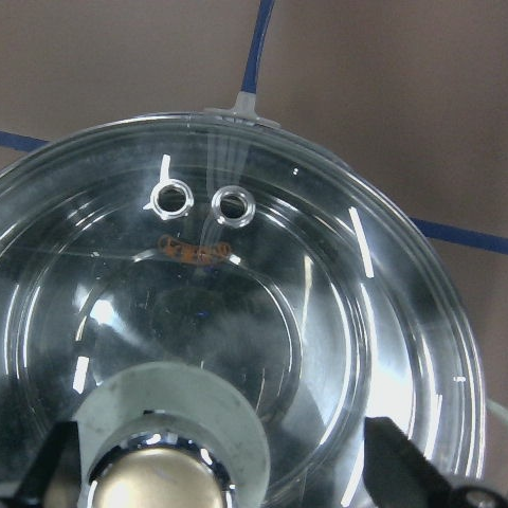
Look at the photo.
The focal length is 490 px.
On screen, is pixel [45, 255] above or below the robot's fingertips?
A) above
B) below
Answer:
A
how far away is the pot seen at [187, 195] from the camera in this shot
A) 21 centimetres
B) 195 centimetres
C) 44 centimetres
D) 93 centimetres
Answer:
A
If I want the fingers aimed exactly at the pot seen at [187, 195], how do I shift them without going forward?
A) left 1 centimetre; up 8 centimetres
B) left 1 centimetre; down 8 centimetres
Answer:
A
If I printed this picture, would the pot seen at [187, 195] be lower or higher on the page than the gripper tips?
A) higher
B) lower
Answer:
A
